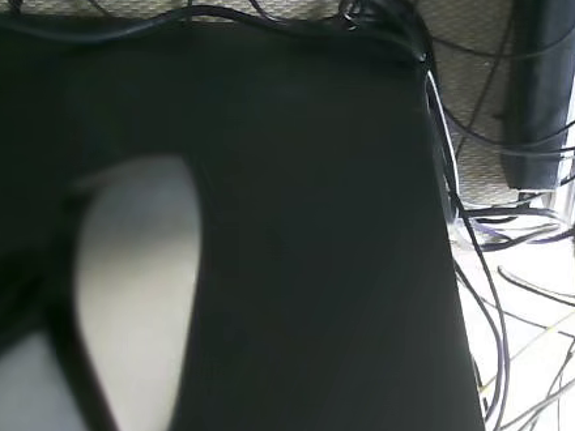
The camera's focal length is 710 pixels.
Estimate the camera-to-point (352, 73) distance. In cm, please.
39.0 centimetres.
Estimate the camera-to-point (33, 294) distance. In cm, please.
8.4 centimetres.
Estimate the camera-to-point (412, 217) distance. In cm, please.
31.4 centimetres.
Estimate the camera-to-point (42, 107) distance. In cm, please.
36.4 centimetres.
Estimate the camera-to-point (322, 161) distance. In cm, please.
33.9 centimetres.
